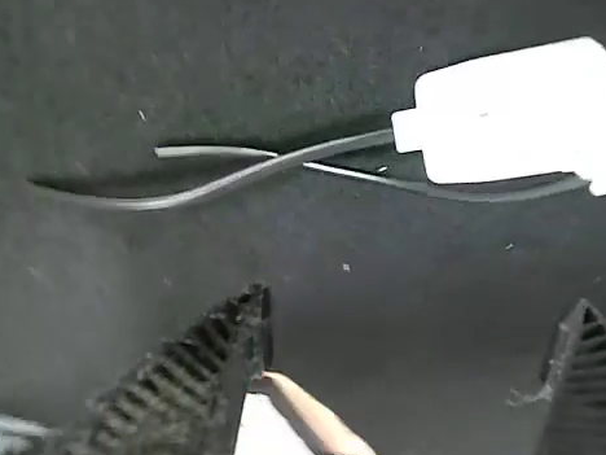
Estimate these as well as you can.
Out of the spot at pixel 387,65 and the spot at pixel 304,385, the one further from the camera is the spot at pixel 304,385.
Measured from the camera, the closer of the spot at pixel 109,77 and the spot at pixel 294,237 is the spot at pixel 109,77.
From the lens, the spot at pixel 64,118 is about 0.186 metres away.
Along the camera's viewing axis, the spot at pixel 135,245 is 0.213 metres out.
